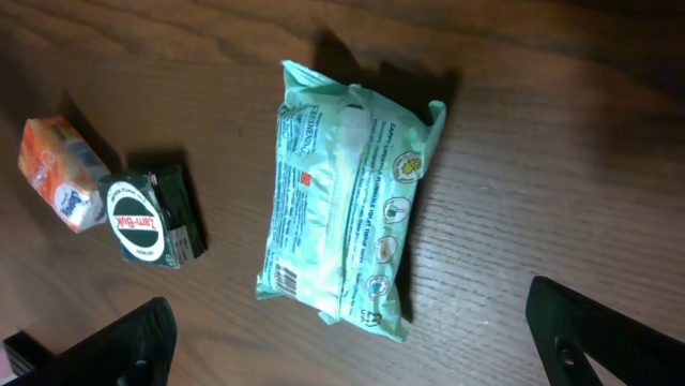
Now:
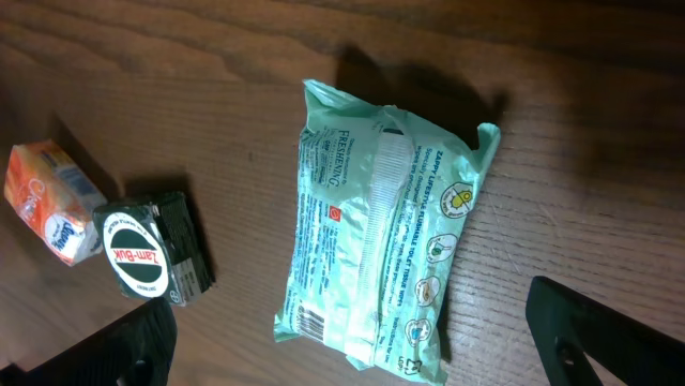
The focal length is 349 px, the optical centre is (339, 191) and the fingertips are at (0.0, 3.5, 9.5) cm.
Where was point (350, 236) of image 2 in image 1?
[318, 198]
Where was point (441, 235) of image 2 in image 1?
[394, 198]
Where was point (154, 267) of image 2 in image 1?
[152, 232]
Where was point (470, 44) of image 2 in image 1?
[427, 32]
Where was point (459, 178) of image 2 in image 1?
[410, 148]
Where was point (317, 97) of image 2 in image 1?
[294, 76]
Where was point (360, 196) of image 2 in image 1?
[326, 163]
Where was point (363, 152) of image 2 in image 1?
[329, 124]
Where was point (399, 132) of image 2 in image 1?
[360, 107]
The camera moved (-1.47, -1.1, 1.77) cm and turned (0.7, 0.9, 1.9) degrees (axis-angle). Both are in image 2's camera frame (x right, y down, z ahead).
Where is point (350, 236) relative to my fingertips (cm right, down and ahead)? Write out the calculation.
In image 1: (318, 198)
Lens distortion: small
Corrected for the turn = (318, 198) rotated by (-0.7, -0.9, -1.9) degrees = (313, 203)
Disparity in x = 313 - 350 = -37 px
Pixels from centre = 313 - 339 = -26 px
Depth = (focal length * move right - pixels from centre * move ahead) / disparity = (349 * (-1.47) - (-26) * 1.77) / (-37) = (-513.03 - (-46.02)) / (-37) = -467.01 / (-37) = 12.6 cm
Right of the camera = (x - centre x) * depth / focal length = (350 - 339) * 12.6 / 349 = 0.4 cm
Down from the camera = (y - centre y) * depth / focal length = (236 - 191) * 12.6 / 349 = 1.6 cm
From the fingertips = (right, down, depth) - fingertips = (0.4, 1.6, 12.6) - (0.0, 3.5, 9.5) = (0.4, -1.9, 3.1) cm
Would closing now pinch that exact spot? no
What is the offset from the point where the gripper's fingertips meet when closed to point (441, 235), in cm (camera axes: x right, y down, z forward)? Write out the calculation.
In image 1: (394, 198)
Lens distortion: small
Corrected for the turn = (394, 198) rotated by (-0.7, -0.9, -1.9) degrees = (389, 201)
Disparity in x = 389 - 441 = -52 px
Pixels from centre = 389 - 339 = 50 px
Depth = (focal length * move right - pixels from centre * move ahead) / disparity = (349 * (-1.47) - 50 * 1.77) / (-52) = (-513.03 - 88.5) / (-52) = -601.53 / (-52) = 11.6 cm
Right of the camera = (x - centre x) * depth / focal length = (441 - 339) * 11.6 / 349 = 3.4 cm
Down from the camera = (y - centre y) * depth / focal length = (235 - 191) * 11.6 / 349 = 1.5 cm
From the fingertips = (right, down, depth) - fingertips = (3.4, 1.5, 11.6) - (0.0, 3.5, 9.5) = (3.4, -2.0, 2.1) cm
Would closing now pinch that exact spot? no
